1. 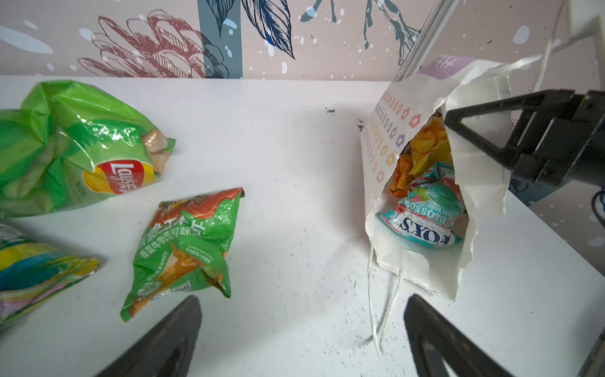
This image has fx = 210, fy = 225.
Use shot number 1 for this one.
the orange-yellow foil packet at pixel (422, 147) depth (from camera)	37 centimetres.
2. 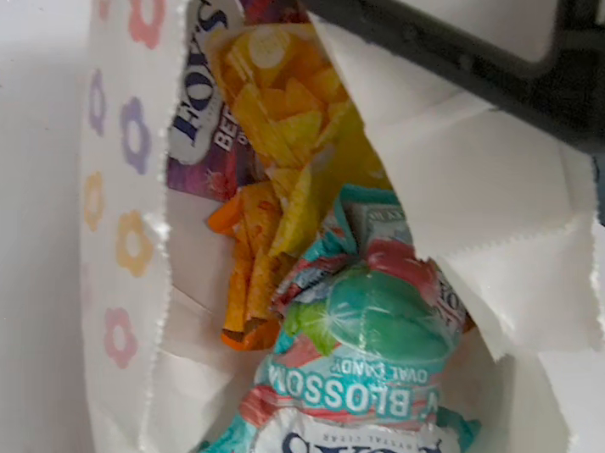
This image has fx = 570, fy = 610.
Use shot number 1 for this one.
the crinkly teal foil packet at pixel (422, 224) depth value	31 centimetres.
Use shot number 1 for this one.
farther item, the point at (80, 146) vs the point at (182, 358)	The point at (80, 146).
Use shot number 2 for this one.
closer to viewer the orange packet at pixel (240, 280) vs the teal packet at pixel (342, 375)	The teal packet.
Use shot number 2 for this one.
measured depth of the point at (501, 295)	15 centimetres.
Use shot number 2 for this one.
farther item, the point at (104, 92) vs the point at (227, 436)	The point at (227, 436).
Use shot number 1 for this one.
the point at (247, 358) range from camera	21 centimetres.
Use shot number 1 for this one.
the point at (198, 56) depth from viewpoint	48 centimetres.
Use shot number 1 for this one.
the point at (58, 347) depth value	19 centimetres.
